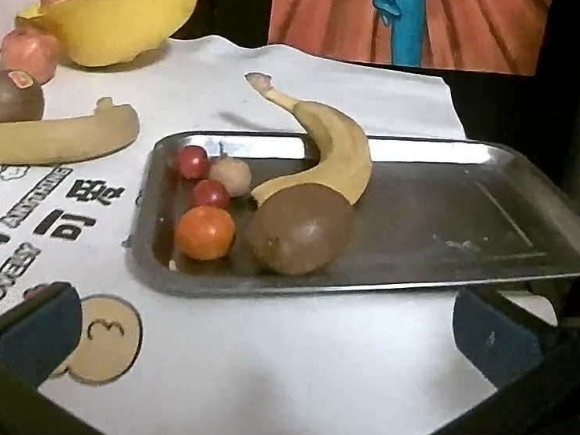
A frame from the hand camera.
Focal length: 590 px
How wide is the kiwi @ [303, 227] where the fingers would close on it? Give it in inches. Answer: About 2.2 in.
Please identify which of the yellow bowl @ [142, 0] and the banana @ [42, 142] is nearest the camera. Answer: The banana.
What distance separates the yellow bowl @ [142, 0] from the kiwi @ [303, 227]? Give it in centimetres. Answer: About 36.6 cm.
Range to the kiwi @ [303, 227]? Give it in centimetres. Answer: About 29.3 cm.
